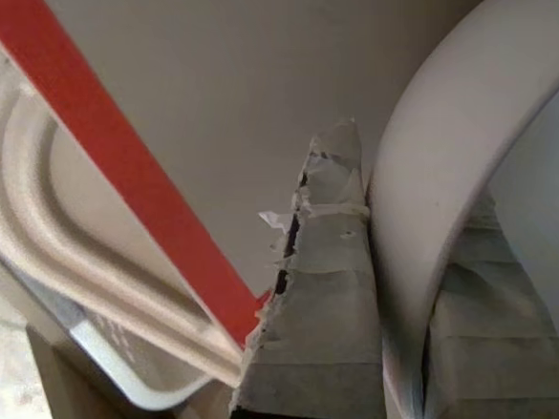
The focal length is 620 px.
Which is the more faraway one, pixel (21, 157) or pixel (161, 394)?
pixel (161, 394)
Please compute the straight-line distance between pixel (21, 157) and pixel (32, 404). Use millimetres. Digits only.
513
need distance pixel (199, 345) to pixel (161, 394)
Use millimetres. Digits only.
155
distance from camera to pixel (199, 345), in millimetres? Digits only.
240
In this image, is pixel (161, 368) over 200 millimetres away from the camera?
Yes
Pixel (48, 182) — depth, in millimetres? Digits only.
197
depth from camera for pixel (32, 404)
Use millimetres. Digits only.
634
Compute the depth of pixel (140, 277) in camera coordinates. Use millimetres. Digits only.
219
